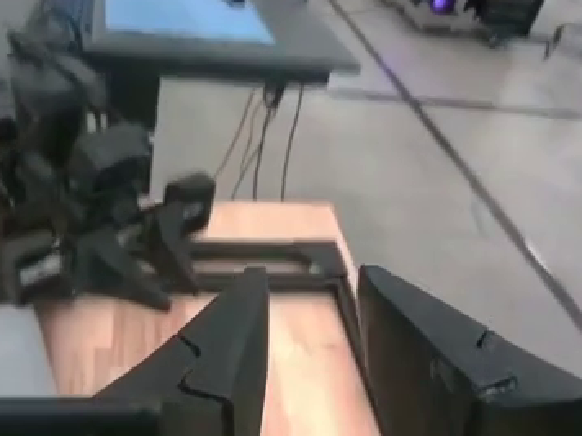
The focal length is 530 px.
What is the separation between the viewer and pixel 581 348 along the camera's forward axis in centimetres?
204.4

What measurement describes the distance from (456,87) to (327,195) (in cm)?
178.5

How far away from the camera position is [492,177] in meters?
2.88

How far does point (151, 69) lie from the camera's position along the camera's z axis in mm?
840

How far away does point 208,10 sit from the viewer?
0.98 meters

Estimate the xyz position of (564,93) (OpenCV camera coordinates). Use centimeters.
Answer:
(204.1, -93.2, 401.6)

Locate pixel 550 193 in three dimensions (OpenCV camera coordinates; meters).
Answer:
(1.366, -0.133, 2.866)

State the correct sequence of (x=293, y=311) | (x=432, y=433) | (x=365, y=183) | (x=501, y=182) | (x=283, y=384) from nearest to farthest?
(x=432, y=433) < (x=283, y=384) < (x=293, y=311) < (x=365, y=183) < (x=501, y=182)

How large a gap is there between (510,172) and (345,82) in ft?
3.81

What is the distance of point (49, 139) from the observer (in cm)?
43.3

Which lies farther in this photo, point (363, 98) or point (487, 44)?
point (487, 44)

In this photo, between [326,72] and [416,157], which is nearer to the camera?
[326,72]

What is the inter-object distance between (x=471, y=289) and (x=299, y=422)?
1.77 metres

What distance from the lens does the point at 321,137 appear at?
9.223ft

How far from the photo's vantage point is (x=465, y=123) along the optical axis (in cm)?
330.1

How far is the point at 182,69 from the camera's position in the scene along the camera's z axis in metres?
0.85

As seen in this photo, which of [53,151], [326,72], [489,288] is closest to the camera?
[53,151]

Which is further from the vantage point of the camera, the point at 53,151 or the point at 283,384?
the point at 283,384

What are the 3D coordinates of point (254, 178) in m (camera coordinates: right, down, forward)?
(-0.166, -0.177, 2.366)

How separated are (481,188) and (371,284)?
284.6 cm

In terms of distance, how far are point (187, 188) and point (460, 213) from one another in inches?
89.21

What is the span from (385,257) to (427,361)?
216.4 cm

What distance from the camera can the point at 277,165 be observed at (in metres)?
2.54
